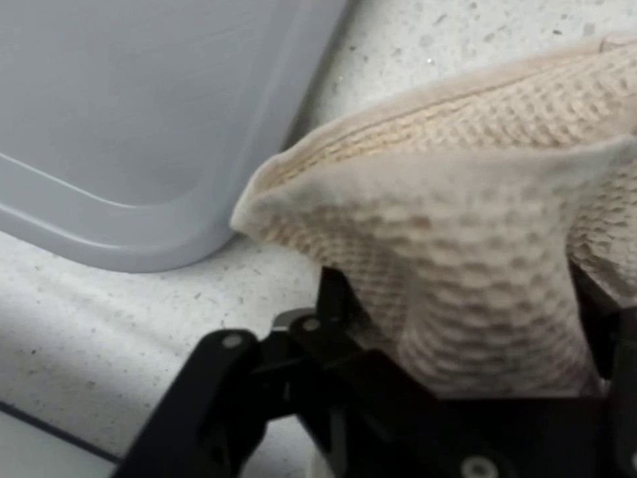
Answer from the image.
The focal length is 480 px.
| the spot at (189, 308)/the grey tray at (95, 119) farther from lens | the spot at (189, 308) |
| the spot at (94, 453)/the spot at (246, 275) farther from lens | the spot at (94, 453) |
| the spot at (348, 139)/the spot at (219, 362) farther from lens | the spot at (348, 139) |
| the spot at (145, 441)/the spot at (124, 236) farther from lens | the spot at (124, 236) |
